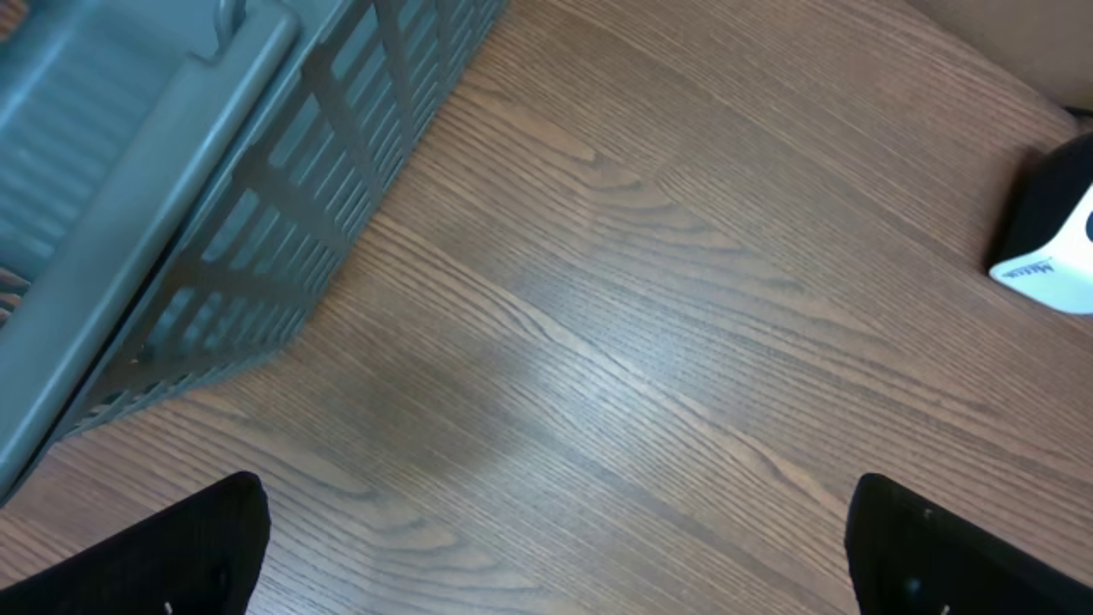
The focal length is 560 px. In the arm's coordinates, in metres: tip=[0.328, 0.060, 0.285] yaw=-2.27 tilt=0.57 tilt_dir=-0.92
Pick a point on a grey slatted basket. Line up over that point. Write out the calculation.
Grey slatted basket: pixel (183, 265)
Going straight down, the gripper lands at: (486, 398)
Gap right in the picture ≈ -0.093 m
Gap up in the picture ≈ 0.051 m
Picture right, in the arm's axes = (cos(yaw), sin(yaw)) = (cos(-2.27), sin(-2.27)) = (-0.644, -0.765)
Picture up, in the arm's axes = (-sin(yaw), cos(yaw)) = (0.765, -0.644)
Move = gap right × picture right + gap up × picture up = -0.093 × (-0.644, -0.765) + 0.051 × (0.765, -0.644) = (0.099, 0.038) m
Target = tip + move = (0.328, 0.060) + (0.099, 0.038) = (0.427, 0.098) m
Distance to move = √(0.099² + 0.038²) = 0.106 m
Lined up before moving (within 0.02 m)? 0.106 ≥ 0.02, so no
